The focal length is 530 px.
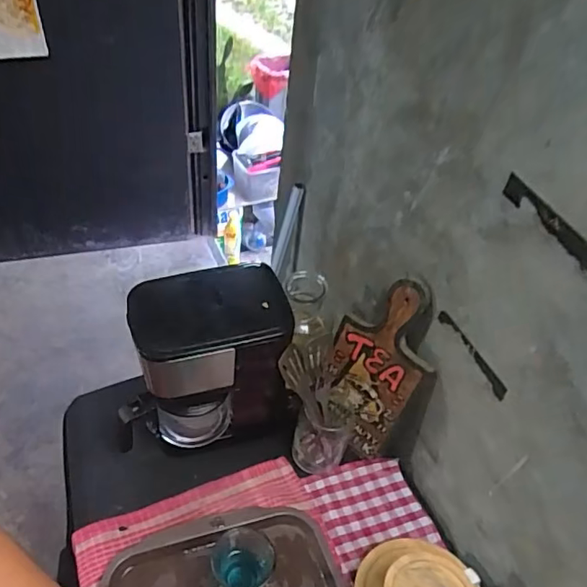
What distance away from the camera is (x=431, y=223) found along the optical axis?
2.207 feet

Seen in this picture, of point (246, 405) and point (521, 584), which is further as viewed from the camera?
point (246, 405)

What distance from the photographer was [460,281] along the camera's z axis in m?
0.642

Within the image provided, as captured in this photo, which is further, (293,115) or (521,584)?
(293,115)

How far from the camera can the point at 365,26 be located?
0.743 meters

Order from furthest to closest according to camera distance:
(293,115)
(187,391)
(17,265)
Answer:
(17,265), (293,115), (187,391)

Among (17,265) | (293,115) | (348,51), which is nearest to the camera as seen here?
(348,51)

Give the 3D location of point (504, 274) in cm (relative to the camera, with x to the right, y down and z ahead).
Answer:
(20.6, -1.5, 57.9)

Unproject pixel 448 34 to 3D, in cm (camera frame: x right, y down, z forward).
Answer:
(15.1, -25.8, 61.2)

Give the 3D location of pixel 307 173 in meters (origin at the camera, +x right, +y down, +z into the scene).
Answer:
(0.017, -0.203, 0.974)

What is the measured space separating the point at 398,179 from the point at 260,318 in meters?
0.251

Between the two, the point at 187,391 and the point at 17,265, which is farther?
the point at 17,265

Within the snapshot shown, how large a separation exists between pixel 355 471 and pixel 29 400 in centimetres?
123.8

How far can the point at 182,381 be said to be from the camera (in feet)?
2.138

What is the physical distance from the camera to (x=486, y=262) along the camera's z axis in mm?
605

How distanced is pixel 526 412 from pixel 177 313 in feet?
1.310

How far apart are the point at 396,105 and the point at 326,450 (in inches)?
18.50

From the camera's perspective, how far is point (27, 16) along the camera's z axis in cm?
139.8

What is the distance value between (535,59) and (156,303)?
0.445 metres

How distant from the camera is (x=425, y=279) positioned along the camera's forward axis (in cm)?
69.8

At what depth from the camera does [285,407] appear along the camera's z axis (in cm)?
86.7

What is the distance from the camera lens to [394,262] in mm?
783

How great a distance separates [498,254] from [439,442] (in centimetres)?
28.4
